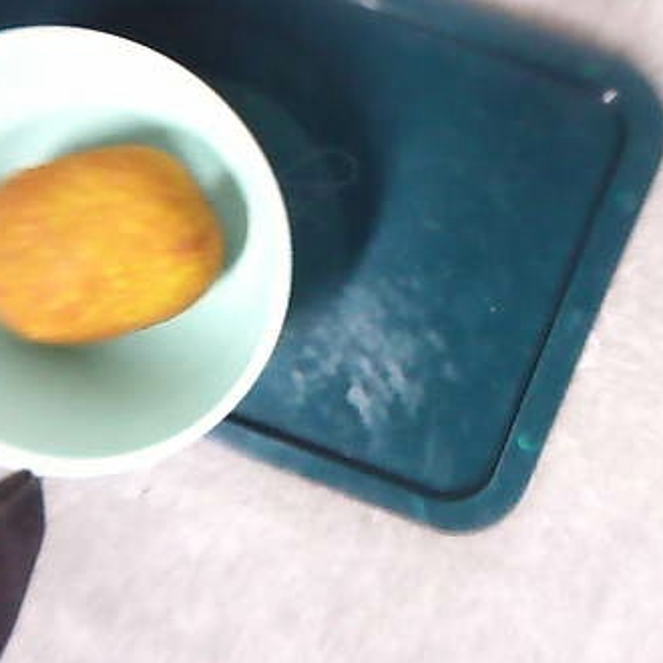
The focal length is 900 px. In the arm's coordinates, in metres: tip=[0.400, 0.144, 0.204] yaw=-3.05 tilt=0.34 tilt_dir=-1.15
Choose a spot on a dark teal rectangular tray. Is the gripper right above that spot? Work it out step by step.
Dark teal rectangular tray: pixel (465, 159)
Spot straight below the gripper: (434, 344)
Gap right in the image ≈ 0.008 m
Gap up in the image ≈ 0.059 m
Image right, in the arm's axes = (cos(yaw), sin(yaw)) = (cos(-3.05), sin(-3.05)) = (-0.996, -0.091)
Image up, in the arm's axes = (-sin(yaw), cos(yaw)) = (0.091, -0.996)
Move = gap right * image right + gap up * image up = 0.008 * (-0.996, -0.091) + 0.059 * (0.091, -0.996) = (-0.003, -0.059) m
New position = tip + move = (0.400, 0.144) + (-0.003, -0.059) = (0.397, 0.085) m
Distance to move = sqrt((-0.003)^2 + (-0.059)^2) = 0.059 m
Lined up (within 0.02 m)? 0.059 >= 0.02, so no
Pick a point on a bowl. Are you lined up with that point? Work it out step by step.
Bowl: pixel (9, 101)
Spot straight below the gripper: (434, 344)
Gap right in the image ≈ -0.123 m
Gap up in the image ≈ 0.072 m
Image right, in the arm's axes = (cos(yaw), sin(yaw)) = (cos(-3.05), sin(-3.05)) = (-0.996, -0.091)
Image up, in the arm's axes = (-sin(yaw), cos(yaw)) = (0.091, -0.996)
Move = gap right * image right + gap up * image up = -0.123 * (-0.996, -0.091) + 0.072 * (0.091, -0.996) = (0.129, -0.061) m
New position = tip + move = (0.400, 0.144) + (0.129, -0.061) = (0.529, 0.083) m
Distance to move = sqrt(0.129^2 + (-0.061)^2) = 0.143 m
Lined up (within 0.02 m)? 0.143 >= 0.02, so no
